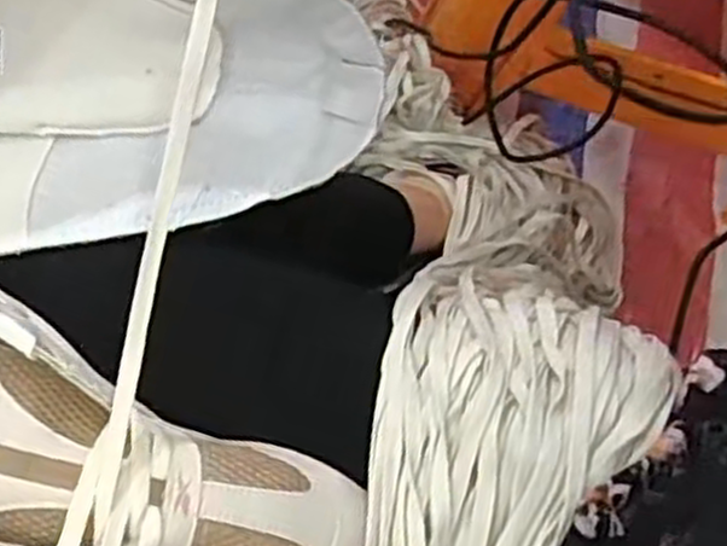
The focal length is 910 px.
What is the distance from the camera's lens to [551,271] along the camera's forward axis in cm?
71.5

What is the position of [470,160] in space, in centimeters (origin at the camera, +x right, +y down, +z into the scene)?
(8.0, -8.7, 71.1)

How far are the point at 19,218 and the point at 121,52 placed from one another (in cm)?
9.9

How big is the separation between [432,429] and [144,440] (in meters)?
0.124

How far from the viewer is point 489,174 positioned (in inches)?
27.71

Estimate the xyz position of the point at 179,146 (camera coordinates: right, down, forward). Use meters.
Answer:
(-0.076, -0.052, 0.371)

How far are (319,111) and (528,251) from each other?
0.259 meters

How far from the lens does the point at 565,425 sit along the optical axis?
0.410 m

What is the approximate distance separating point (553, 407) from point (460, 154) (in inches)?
13.66

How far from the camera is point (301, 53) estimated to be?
0.468 metres

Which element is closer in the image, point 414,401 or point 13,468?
point 13,468

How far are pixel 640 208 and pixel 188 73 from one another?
58.2 cm

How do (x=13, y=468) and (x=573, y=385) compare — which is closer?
(x=13, y=468)

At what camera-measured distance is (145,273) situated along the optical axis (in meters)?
0.372

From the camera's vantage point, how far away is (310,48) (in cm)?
46.7

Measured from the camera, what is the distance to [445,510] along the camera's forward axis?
39.7 centimetres

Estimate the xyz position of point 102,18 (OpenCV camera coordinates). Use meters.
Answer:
(-0.131, -0.128, 0.440)

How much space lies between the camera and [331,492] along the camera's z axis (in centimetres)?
39.8

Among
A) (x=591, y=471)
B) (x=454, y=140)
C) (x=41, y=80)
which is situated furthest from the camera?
(x=454, y=140)

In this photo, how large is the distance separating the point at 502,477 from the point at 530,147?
45.1 cm

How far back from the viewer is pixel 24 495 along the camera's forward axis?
0.354 meters

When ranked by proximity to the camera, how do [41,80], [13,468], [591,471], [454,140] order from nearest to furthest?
[13,468], [591,471], [41,80], [454,140]

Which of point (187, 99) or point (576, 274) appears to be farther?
point (576, 274)
